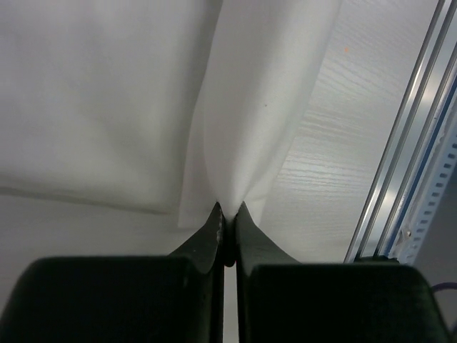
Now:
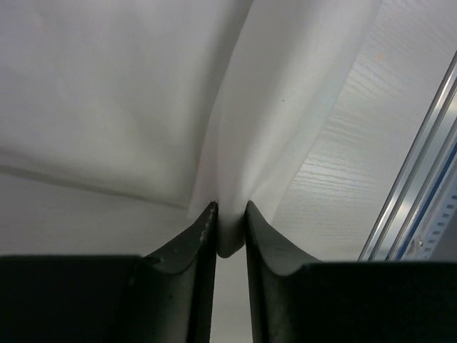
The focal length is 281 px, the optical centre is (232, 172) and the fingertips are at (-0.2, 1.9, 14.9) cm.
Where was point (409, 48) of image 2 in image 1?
[376, 40]
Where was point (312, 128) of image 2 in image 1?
[293, 128]
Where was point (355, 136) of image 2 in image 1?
[330, 129]
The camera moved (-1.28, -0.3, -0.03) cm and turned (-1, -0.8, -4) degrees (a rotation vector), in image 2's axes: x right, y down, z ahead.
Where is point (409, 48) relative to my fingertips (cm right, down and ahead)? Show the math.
Same point in image 1: (376, 40)
Lens distortion: small
Without the rotation = (376, 40) rotated by (1, 0.8, 4) degrees = (391, 44)
Parallax in x = 391 − 409 = -18 px
Pixels from centre = 391 − 232 = 159 px
Depth = (focal length × move right − pixels from centre × move ahead) / parallax = (281 × (-1.28) − 159 × (-0.03)) / (-18) = (-359.68 − (-4.77)) / (-18) = -354.91 / (-18) = 19.7 cm
Right of the camera ≈ 12.6 cm
Down from the camera ≈ -8.8 cm
Offset = (right, down, depth) − fingertips = (12.6, -8.8, 19.7) − (-0.2, 1.9, 14.9) = (12.8, -10.7, 4.8) cm
Between the fingers? no
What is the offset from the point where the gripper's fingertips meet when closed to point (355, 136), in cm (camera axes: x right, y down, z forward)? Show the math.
Same point in image 1: (330, 129)
Lens distortion: small
Without the rotation = (330, 129) rotated by (1, 0.8, 4) degrees = (338, 131)
Parallax in x = 338 − 355 = -17 px
Pixels from centre = 338 − 232 = 106 px
Depth = (focal length × move right − pixels from centre × move ahead) / parallax = (281 × (-1.28) − 106 × (-0.03)) / (-17) = (-359.68 − (-3.18)) / (-17) = -356.5 / (-17) = 21.0 cm
Right of the camera ≈ 9.3 cm
Down from the camera ≈ -2.8 cm
Offset = (right, down, depth) − fingertips = (9.3, -2.8, 21.0) − (-0.2, 1.9, 14.9) = (9.5, -4.7, 6.1) cm
Between the fingers? no
